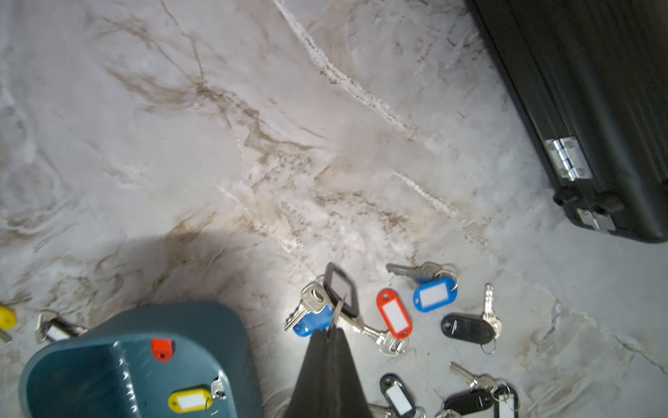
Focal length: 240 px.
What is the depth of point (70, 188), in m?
0.219
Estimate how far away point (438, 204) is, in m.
0.211
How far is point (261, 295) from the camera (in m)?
0.228
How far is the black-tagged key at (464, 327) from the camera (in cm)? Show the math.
Real span: about 4.9 cm
Opposite edges: (442, 322), (494, 334)
Apparent span = sqrt((494 - 442)^2 + (334 - 322)^2) = 53 px
Distance from the camera = focal length * real span / apparent span = 240 * 4.9 / 53 = 22.2 cm
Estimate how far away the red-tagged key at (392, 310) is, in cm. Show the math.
Real span: about 4.9 cm
Opposite edges: (382, 290), (406, 337)
Apparent span = sqrt((406 - 382)^2 + (337 - 290)^2) = 53 px
Distance from the camera = focal length * real span / apparent span = 240 * 4.9 / 53 = 22.2 cm
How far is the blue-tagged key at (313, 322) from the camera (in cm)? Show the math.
Real span: about 4.1 cm
Opposite edges: (294, 331), (332, 314)
Apparent span = sqrt((332 - 294)^2 + (331 - 314)^2) = 42 px
Distance from the camera = focal length * real span / apparent span = 240 * 4.1 / 42 = 23.4 cm
